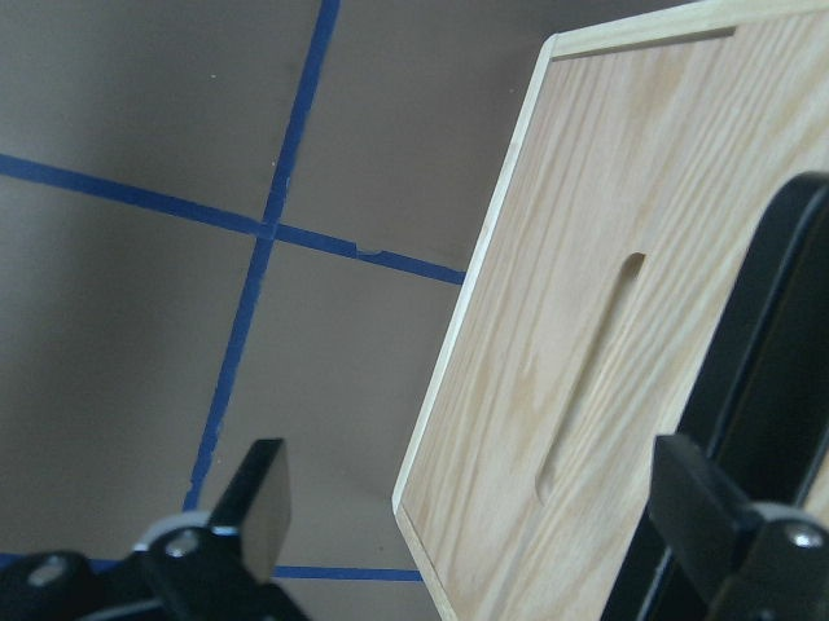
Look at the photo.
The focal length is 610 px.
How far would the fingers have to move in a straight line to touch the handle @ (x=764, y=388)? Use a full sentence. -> The separation between the fingertips and the handle @ (x=764, y=388) measures 77 mm.
